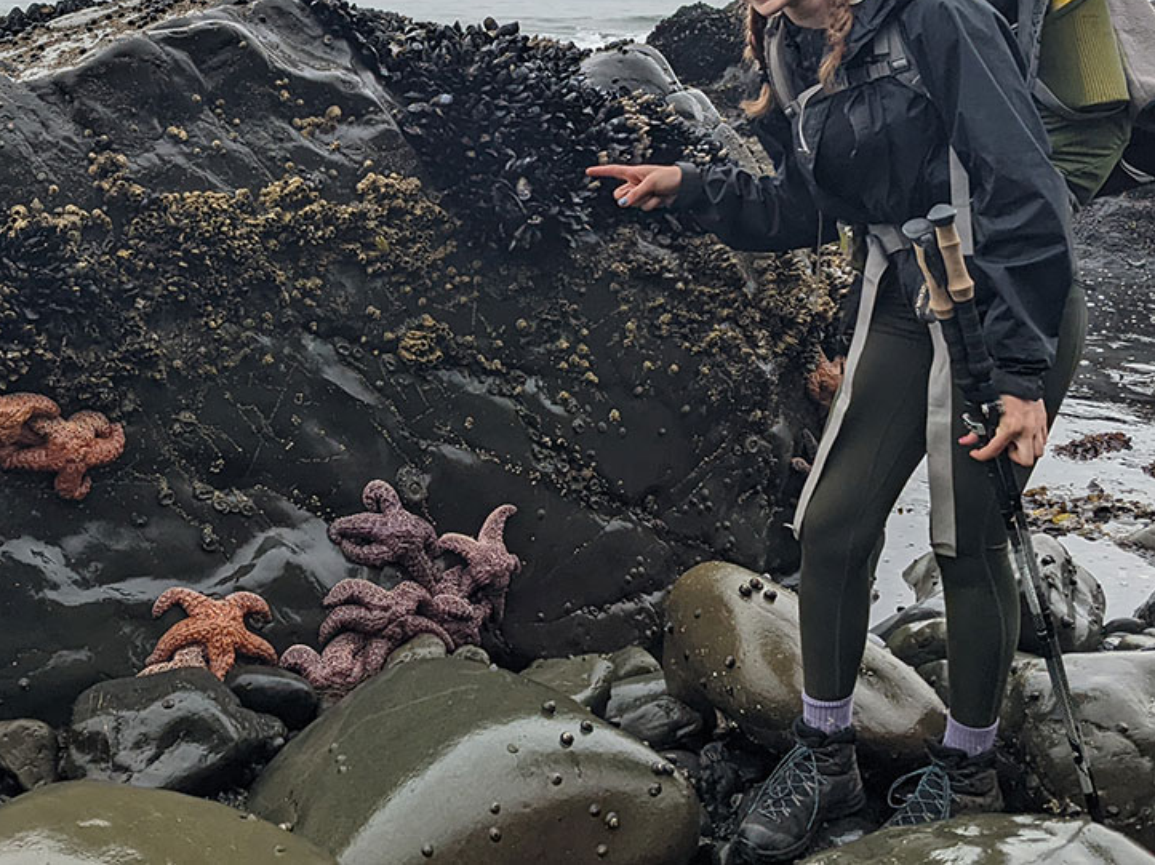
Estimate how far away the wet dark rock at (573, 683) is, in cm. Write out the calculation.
Edges: (521, 672), (602, 715)
Actual size ≈ 35.3 cm
Apparent size = sqrt((602 - 521)^2 + (715 - 672)^2) = 92 px
Focal length ≈ 1200 px
Distance from the camera = focal length * actual size / apparent size = 1200 * 35.3 / 92 = 460.4 cm
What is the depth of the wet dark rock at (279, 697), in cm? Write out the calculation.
Edges: (233, 670), (317, 715)
Actual size ≈ 34.1 cm
Apparent size = sqrt((317 - 233)^2 + (715 - 670)^2) = 95 px
Distance from the camera = focal length * actual size / apparent size = 1200 * 34.1 / 95 = 430.7 cm
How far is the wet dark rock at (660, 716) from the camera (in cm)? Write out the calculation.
Edges: (616, 683), (679, 745)
Actual size ≈ 31.8 cm
Apparent size = sqrt((679 - 616)^2 + (745 - 683)^2) = 88 px
Distance from the camera = focal length * actual size / apparent size = 1200 * 31.8 / 88 = 433.6 cm
